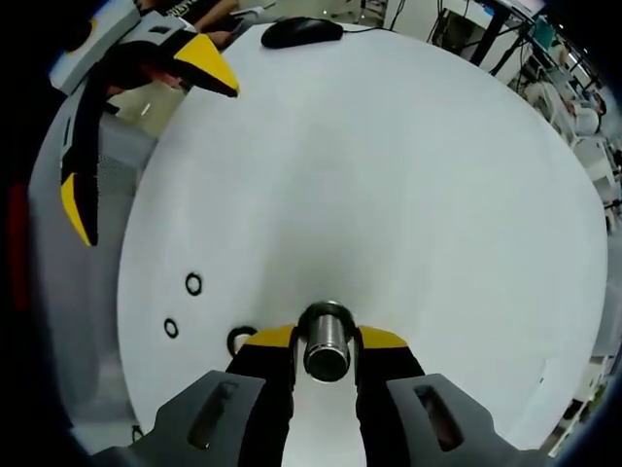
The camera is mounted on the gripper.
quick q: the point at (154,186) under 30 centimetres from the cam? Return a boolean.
true

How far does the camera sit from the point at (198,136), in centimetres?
16.2 centimetres

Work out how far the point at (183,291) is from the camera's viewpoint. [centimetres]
14.0 centimetres

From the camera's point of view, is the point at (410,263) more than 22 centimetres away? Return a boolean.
false

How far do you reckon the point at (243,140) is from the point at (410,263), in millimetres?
168 millimetres

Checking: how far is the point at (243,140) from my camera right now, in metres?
0.157 metres

